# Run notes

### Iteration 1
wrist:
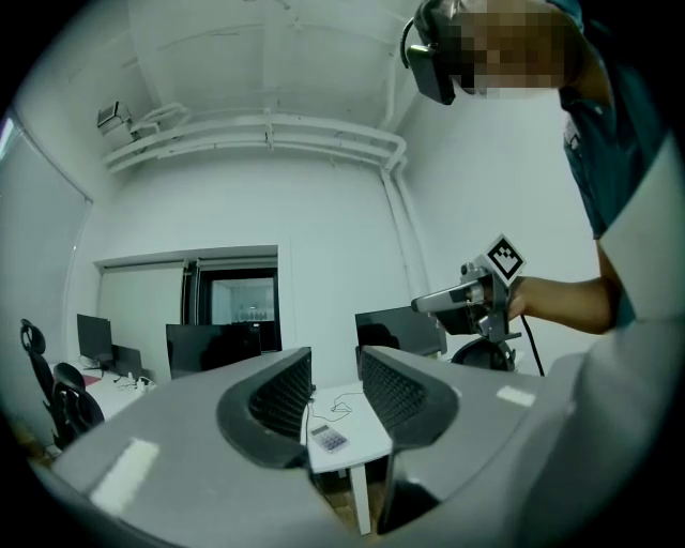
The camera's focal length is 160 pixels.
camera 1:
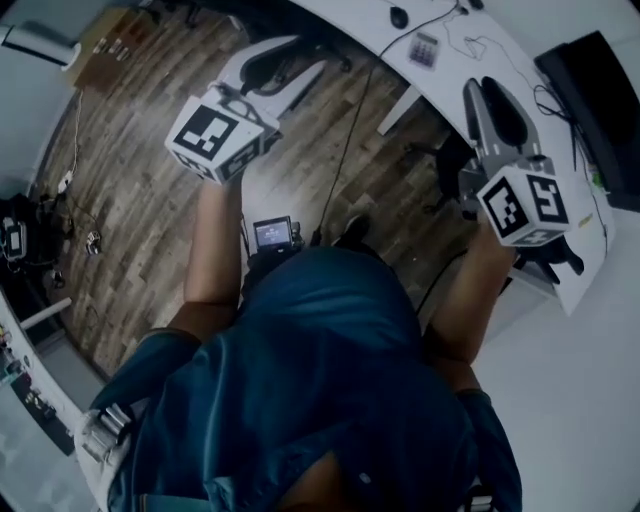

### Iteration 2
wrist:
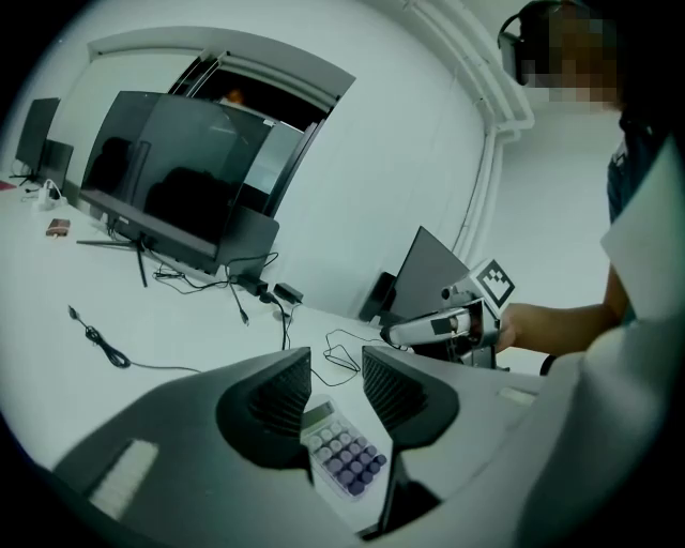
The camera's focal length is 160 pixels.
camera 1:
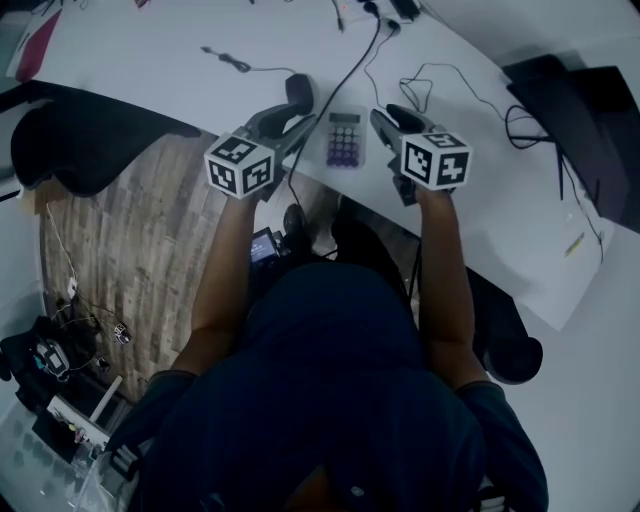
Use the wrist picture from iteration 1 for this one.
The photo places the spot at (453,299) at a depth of 8.0in.
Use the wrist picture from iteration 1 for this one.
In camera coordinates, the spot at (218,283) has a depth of 47.2in.
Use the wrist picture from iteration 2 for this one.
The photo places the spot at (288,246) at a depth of 23.5in.
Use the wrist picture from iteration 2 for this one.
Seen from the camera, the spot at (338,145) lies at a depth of 21.7in.
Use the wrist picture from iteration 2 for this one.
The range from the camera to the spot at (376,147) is 24.2in.
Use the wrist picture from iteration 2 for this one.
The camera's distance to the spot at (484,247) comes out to 39.8in.
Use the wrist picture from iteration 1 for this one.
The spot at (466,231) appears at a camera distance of 42.7in.
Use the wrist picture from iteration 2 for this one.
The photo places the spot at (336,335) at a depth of 20.2in.
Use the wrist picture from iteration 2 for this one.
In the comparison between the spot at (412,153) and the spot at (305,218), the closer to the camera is the spot at (305,218).
